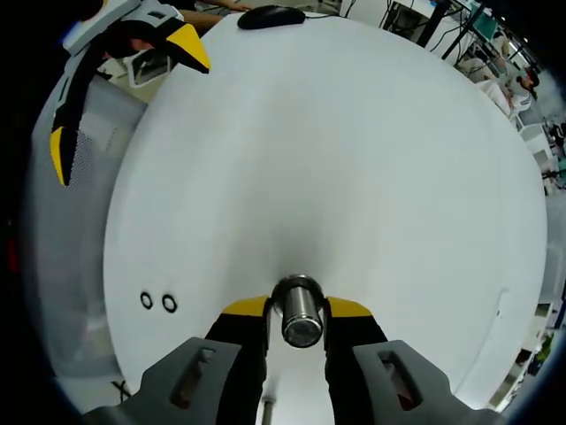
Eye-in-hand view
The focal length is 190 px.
Q1. What's the depth of the point at column 229, row 101 in this frame, in cm?
A1. Roughly 15.8 cm from the viewpoint.

Q2. Where along the depth axis is the point at column 138, row 242, counting from the camera, in cm?
A2. Looks like 14.2 cm.

Q3. Checking: how far is the point at column 323, row 164 from my camera right now, in cm?
A3. 14.8 cm, roughly.

Q4. Please tell me the depth of the point at column 204, row 215 as seen from the camera. I need it in cm.
A4. Around 14.4 cm.

Q5. How far is it from the point at column 271, row 111 over to the point at column 138, row 242, in cm?
A5. Estimated: 18.3 cm.

Q6. Depth estimate for the point at column 214, row 88, please. I need it in cm.
A6. Close to 16.2 cm.

